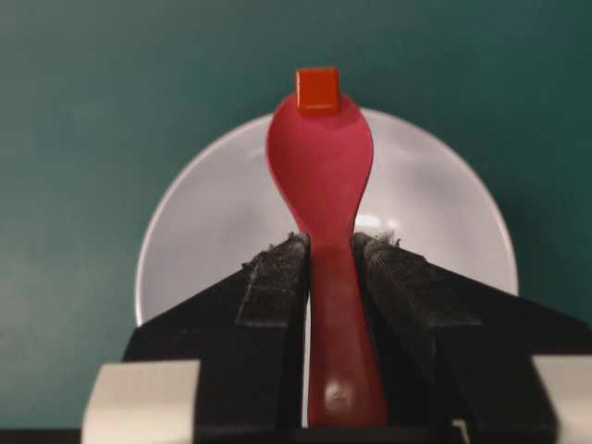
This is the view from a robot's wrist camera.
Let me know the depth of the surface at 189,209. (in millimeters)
Around 273 mm.

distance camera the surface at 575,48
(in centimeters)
Around 32.9 cm.

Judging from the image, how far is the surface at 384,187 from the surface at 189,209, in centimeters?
Around 9.2 cm.

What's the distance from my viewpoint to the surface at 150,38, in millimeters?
Around 368 mm.

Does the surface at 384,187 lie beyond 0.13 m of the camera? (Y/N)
Y.

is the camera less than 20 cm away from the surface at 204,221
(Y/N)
N.

